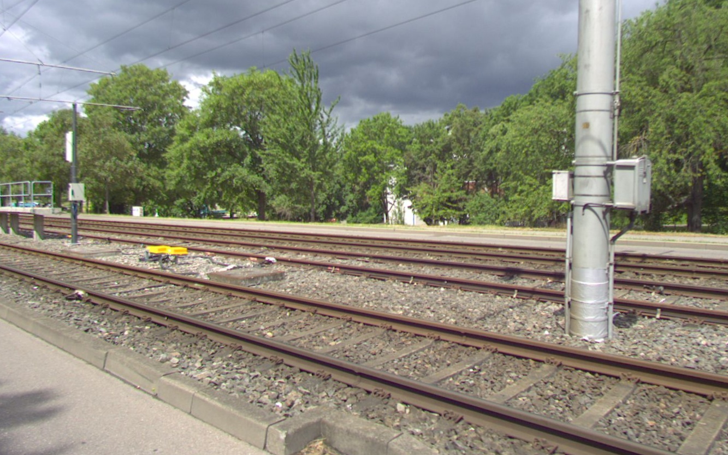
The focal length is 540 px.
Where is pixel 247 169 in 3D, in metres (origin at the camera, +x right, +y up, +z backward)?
(-9.32, 4.53, -43.88)

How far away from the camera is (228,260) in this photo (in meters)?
12.7

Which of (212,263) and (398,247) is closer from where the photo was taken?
(212,263)

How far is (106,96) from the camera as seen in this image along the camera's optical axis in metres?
58.6

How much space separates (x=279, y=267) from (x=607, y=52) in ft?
25.3

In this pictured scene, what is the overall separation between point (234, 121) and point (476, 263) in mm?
40560

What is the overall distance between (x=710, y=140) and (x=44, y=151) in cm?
5235

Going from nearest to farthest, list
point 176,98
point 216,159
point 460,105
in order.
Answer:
point 216,159 < point 176,98 < point 460,105

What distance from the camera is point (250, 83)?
43.8 metres

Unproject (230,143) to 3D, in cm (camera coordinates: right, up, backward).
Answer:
(-1055, 643, -4309)

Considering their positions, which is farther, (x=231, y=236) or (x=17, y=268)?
(x=231, y=236)

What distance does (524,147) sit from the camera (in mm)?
25866

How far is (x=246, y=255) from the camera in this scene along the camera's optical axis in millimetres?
12398

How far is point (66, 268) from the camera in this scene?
12452 millimetres

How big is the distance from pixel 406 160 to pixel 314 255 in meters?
53.0

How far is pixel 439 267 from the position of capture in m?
10.4

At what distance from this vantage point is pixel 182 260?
12621 millimetres

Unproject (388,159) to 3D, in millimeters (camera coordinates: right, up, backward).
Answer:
(3198, 8794, -71709)

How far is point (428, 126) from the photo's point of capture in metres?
61.5

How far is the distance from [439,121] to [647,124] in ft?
152

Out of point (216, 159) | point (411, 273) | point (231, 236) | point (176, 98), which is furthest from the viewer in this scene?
point (176, 98)

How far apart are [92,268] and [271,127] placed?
2769 centimetres
